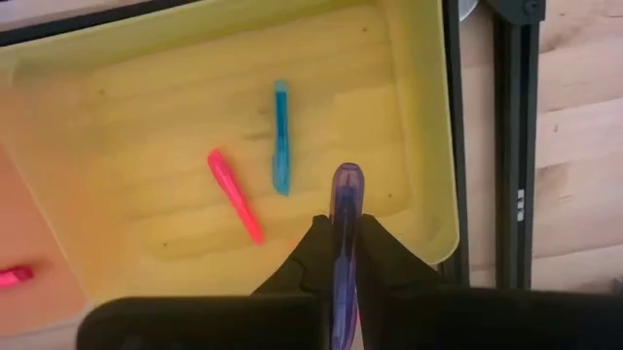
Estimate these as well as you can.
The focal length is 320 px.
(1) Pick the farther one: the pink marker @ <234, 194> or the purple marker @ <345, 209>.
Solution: The pink marker
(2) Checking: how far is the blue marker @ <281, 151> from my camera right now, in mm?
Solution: 246 millimeters
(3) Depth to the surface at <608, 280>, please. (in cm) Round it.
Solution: 30 centimeters
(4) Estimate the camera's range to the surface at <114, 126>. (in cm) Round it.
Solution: 24 centimeters
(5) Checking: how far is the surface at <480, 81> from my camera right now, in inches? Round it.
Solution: 10 inches
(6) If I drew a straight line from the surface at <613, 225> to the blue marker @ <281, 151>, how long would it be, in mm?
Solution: 308 millimeters
